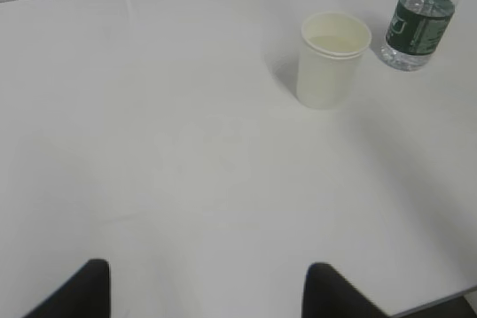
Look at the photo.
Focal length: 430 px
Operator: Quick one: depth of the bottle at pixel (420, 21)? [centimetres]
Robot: Around 48.4 cm
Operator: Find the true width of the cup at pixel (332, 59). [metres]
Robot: Around 0.061 m
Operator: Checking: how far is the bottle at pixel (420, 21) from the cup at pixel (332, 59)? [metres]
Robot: Around 0.134 m
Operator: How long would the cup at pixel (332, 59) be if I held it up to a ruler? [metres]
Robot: Around 0.105 m
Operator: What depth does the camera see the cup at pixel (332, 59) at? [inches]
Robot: Around 17.1 in
